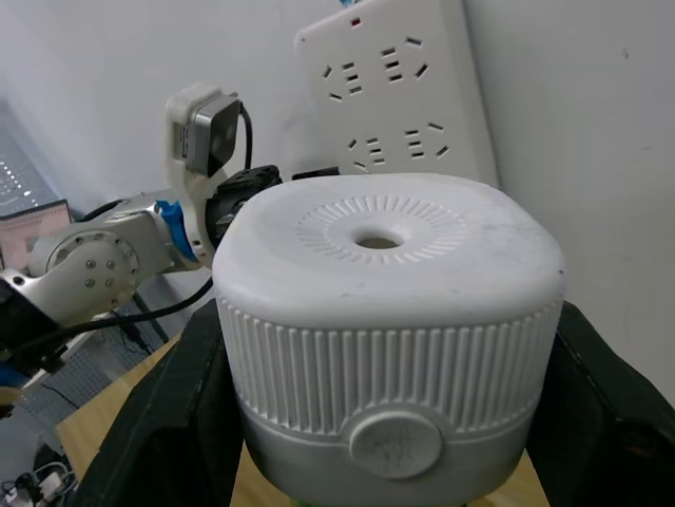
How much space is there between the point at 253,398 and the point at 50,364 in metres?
0.26

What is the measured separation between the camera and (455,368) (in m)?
0.06

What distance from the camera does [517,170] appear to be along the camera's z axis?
0.736 feet

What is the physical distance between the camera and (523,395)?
2.50 inches

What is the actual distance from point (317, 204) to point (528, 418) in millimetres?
55

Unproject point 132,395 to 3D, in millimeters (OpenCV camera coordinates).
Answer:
(-31, 22, 61)

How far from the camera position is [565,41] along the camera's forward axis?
0.591 feet

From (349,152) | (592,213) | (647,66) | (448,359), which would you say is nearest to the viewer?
(448,359)

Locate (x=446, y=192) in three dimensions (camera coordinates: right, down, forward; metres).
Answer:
(0.023, -0.012, 0.086)

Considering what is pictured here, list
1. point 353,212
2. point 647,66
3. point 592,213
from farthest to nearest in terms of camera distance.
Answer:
point 592,213 → point 647,66 → point 353,212

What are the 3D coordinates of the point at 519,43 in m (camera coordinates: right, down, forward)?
(0.086, -0.098, 0.192)

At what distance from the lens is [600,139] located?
0.19 m

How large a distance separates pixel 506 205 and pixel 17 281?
0.28 metres

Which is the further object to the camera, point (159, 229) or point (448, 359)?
point (159, 229)

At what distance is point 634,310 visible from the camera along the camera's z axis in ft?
0.72

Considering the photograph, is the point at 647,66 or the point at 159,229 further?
the point at 159,229

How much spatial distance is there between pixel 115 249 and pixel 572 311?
265 mm

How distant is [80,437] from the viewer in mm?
523

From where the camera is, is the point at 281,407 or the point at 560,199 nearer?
the point at 281,407

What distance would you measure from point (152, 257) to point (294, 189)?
225 mm

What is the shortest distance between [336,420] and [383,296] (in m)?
0.02

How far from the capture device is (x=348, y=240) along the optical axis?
2.83 inches

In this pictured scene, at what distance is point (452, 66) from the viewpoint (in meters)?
0.20
